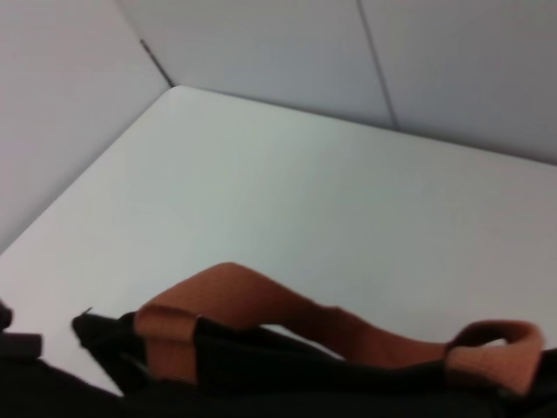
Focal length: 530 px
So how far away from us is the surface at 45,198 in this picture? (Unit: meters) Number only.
0.738
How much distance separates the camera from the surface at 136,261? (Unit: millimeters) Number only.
583
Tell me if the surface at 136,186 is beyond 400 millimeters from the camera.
Yes.
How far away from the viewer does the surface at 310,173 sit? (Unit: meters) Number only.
0.559
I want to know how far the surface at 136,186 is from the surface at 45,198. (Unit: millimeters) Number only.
156
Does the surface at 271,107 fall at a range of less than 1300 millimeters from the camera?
Yes.
